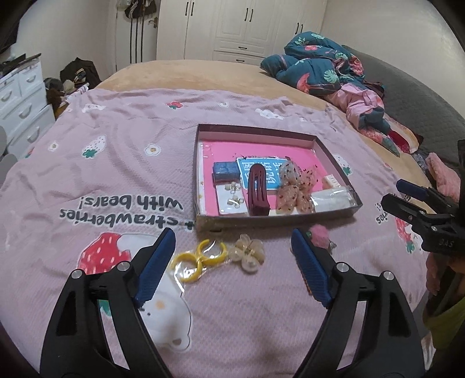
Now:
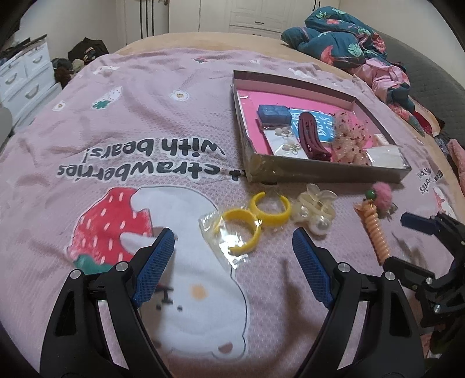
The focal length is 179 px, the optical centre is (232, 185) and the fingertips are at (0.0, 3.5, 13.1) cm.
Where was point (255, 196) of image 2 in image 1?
[200, 243]
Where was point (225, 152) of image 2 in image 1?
[183, 207]
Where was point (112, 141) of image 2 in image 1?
[100, 193]
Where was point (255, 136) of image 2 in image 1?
[208, 192]
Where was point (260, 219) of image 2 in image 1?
[201, 261]
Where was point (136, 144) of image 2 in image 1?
[118, 199]
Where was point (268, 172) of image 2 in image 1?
[211, 226]
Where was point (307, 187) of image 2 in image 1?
[240, 237]
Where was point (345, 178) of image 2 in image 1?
[283, 223]
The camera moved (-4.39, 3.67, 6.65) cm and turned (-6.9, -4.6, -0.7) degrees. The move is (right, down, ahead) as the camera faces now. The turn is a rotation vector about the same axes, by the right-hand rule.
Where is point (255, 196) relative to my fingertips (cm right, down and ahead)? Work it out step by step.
In image 1: (200, 243)
Lens distortion: small
Corrected for the turn = (200, 243) rotated by (6.9, 4.6, 0.7) degrees = (215, 219)
Disparity in x = 215 - 255 = -40 px
Pixels from centre = 215 - 232 = -17 px
Depth = (focal length * move right - pixels from centre * move ahead) / disparity = (179 * (-4.39) - (-17) * 6.65) / (-40) = (-785.81 - (-113.05)) / (-40) = -672.76 / (-40) = 16.8 cm
Right of the camera = (x - centre x) * depth / focal length = (255 - 232) * 16.8 / 179 = 2.2 cm
Down from the camera = (y - centre y) * depth / focal length = (196 - 185) * 16.8 / 179 = 1.0 cm
From the fingertips = (right, down, depth) - fingertips = (2.2, 1.0, 16.8) - (0.0, 3.5, 13.1) = (2.2, -2.5, 3.7) cm
Would closing now pinch that exact spot? no
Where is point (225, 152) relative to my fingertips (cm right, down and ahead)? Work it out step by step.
In image 1: (183, 207)
Lens distortion: small
Corrected for the turn = (183, 207) rotated by (6.9, 4.6, 0.7) degrees = (198, 185)
Disparity in y = 185 - 152 = 33 px
Pixels from centre = 185 - 185 = 0 px
Depth = (focal length * move down - pixels from centre * move ahead) / disparity = (179 * 3.67 - 0 * 6.65) / 33 = (656.93 - 0) / 33 = 656.93 / 33 = 19.9 cm
Right of the camera = (x - centre x) * depth / focal length = (225 - 232) * 19.9 / 179 = -0.8 cm
Down from the camera = (y - centre y) * depth / focal length = (152 - 185) * 19.9 / 179 = -3.7 cm
From the fingertips = (right, down, depth) - fingertips = (-0.8, -3.7, 19.9) - (0.0, 3.5, 13.1) = (-0.8, -7.2, 6.8) cm
Would closing now pinch that exact spot? no
